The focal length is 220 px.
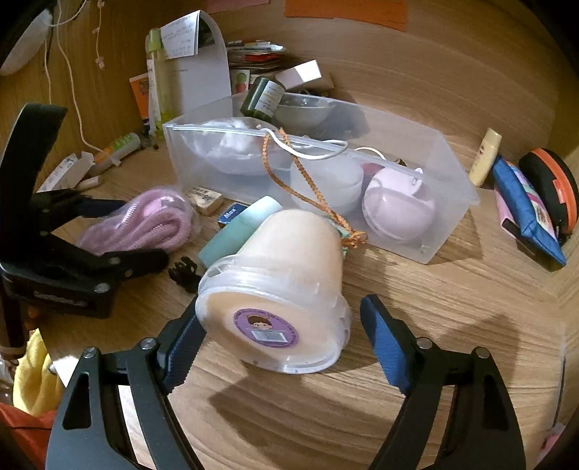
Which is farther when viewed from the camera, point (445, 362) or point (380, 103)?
point (380, 103)

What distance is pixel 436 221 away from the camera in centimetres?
12.7

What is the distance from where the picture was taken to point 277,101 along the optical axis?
22.9 centimetres

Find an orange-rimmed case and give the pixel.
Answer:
(557, 192)

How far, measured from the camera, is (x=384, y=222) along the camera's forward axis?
0.491 ft

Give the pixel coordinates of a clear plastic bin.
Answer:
(448,203)

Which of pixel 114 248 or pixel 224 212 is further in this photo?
pixel 224 212

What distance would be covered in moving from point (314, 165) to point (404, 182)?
60mm

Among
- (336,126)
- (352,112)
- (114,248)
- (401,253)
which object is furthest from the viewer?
(336,126)

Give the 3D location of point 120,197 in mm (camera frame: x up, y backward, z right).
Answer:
(53, -216, -203)

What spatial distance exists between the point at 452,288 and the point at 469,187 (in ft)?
0.268

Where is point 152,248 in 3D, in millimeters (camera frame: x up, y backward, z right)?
(-6, -142, -97)

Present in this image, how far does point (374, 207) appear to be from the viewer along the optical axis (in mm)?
145

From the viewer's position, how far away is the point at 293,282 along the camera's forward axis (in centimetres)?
7.2

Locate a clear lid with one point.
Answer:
[282, 289]

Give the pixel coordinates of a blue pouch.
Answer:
(524, 213)

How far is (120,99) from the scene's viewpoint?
10.69 inches

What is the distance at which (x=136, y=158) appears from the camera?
0.288 metres

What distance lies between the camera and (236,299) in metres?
0.075

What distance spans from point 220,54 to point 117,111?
0.776ft

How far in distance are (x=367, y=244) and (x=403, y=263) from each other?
3.4cm
